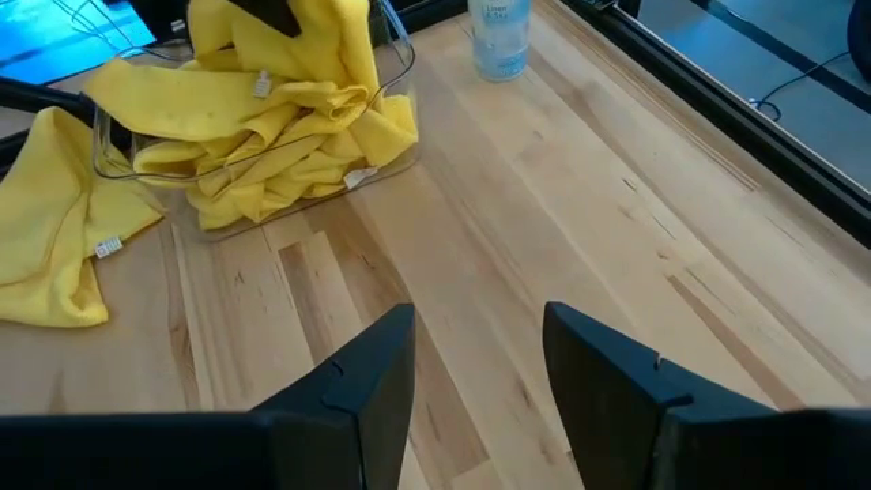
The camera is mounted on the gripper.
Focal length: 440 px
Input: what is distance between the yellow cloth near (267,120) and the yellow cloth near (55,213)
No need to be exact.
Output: A straight line from the yellow cloth near (267,120) to the yellow cloth near (55,213) would be 255 millimetres long.
